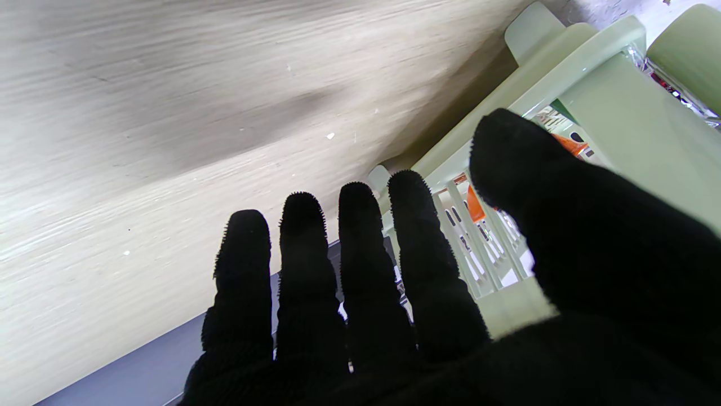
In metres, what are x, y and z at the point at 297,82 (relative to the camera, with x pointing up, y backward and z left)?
(0.058, -0.152, 0.034)

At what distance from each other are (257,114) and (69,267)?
14.8 centimetres

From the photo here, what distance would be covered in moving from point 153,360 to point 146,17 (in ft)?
1.76

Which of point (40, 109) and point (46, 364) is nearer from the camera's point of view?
point (40, 109)

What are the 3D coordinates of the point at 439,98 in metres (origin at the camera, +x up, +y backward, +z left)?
(0.088, -0.265, -0.064)

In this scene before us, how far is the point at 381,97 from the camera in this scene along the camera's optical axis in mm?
209

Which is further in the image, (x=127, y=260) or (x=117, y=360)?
(x=117, y=360)

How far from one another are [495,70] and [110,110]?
28.2cm

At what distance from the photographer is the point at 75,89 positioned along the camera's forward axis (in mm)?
97

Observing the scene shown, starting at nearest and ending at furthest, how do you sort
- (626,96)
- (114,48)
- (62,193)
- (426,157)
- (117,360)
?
(114,48) → (62,193) → (626,96) → (426,157) → (117,360)

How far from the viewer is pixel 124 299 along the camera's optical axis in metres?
0.27

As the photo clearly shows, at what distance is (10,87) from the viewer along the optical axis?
87 millimetres

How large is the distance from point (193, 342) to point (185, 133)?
46.8 cm

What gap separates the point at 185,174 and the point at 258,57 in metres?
0.08

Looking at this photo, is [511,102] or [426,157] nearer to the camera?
[511,102]

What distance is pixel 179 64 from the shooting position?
109 mm

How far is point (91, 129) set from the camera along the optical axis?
112 mm

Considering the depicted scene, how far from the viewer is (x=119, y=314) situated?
0.29m

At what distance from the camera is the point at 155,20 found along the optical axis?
0.305ft

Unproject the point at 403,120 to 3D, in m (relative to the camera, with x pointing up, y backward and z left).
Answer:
(0.068, -0.264, -0.033)

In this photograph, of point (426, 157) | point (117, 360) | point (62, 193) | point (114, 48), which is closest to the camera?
point (114, 48)

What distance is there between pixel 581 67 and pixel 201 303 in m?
0.48

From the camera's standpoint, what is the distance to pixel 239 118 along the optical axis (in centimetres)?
15.1
